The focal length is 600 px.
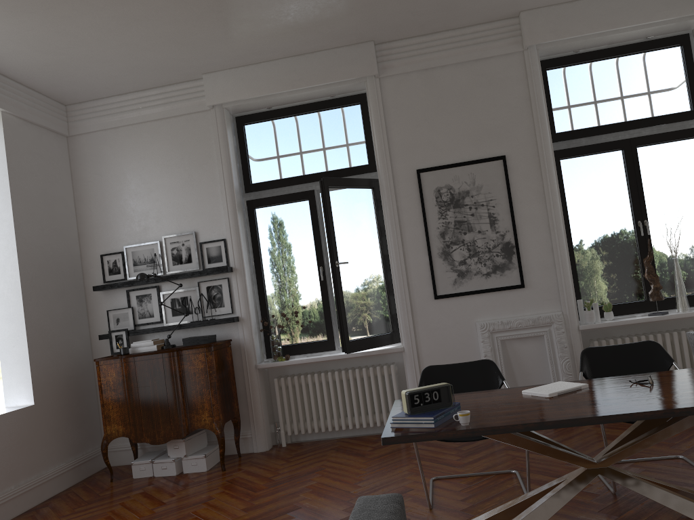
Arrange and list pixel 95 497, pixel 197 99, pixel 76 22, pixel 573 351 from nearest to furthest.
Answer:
1. pixel 76 22
2. pixel 95 497
3. pixel 573 351
4. pixel 197 99

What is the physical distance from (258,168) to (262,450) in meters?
3.03

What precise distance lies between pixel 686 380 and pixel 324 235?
3933mm

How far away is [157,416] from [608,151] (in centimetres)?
515

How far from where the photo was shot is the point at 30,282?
5729 millimetres

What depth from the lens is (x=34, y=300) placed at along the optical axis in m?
5.76

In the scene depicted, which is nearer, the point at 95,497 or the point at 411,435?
the point at 411,435

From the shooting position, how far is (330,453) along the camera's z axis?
5816 mm

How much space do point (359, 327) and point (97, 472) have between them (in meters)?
3.17

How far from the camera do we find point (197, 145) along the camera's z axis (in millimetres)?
6435

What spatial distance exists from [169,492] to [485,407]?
3.16 m

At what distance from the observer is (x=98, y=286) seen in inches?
252

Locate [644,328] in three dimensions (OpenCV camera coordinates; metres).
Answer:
(3.02, 0.56, 6.09)

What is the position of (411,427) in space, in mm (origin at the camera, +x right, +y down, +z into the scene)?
(336, 812, 3157)

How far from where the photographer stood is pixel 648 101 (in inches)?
237

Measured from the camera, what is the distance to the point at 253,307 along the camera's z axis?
6.44 metres

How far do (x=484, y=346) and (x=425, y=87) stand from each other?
2.67 meters

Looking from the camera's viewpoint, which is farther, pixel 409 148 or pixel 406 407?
pixel 409 148

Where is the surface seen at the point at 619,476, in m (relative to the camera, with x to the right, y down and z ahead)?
(1.48, 1.11, 3.27)

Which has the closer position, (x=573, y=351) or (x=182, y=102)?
(x=573, y=351)

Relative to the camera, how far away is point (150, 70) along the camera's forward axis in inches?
237

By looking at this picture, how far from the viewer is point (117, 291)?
21.4 ft

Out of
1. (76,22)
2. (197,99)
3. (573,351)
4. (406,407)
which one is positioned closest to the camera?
(406,407)
